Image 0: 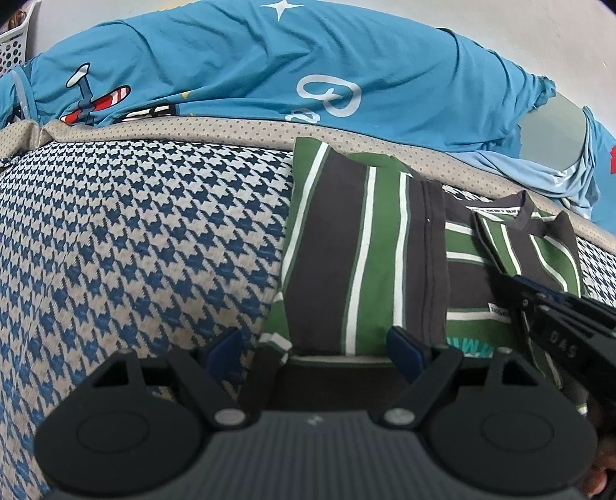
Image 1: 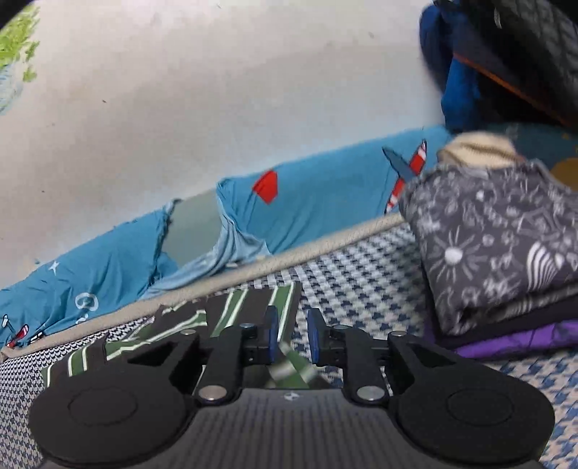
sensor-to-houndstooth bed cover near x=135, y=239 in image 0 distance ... 20 centimeters
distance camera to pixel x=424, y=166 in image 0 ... 29 centimeters
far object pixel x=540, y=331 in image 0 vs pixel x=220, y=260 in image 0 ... pixel x=220, y=260 in image 0
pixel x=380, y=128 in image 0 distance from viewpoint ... 29 centimeters
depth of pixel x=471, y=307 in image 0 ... 19 centimeters
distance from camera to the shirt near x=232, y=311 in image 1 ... 38 centimeters
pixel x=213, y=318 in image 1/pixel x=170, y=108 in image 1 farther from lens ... pixel x=170, y=108 in image 1
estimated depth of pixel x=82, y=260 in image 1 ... 47 centimeters
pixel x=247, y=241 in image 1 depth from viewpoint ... 50 centimeters
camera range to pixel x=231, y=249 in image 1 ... 49 centimeters
